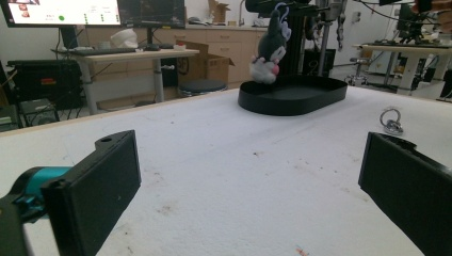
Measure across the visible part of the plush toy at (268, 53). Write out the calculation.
Actual size ≈ 14.3 cm
Opposite edges: (259, 82), (282, 15)
Apparent size = √((282 − 259)² + (82 − 15)²) = 71 px
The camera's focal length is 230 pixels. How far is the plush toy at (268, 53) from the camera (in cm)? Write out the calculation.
Distance = focal length × actual size / apparent size = 230 × 14.3 / 71 = 46.3 cm
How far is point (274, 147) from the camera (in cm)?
29.7
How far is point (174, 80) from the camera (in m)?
2.575
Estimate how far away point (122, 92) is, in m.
1.844
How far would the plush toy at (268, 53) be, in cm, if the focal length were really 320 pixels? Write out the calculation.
Distance = focal length × actual size / apparent size = 320 × 14.3 / 71 = 64.5 cm
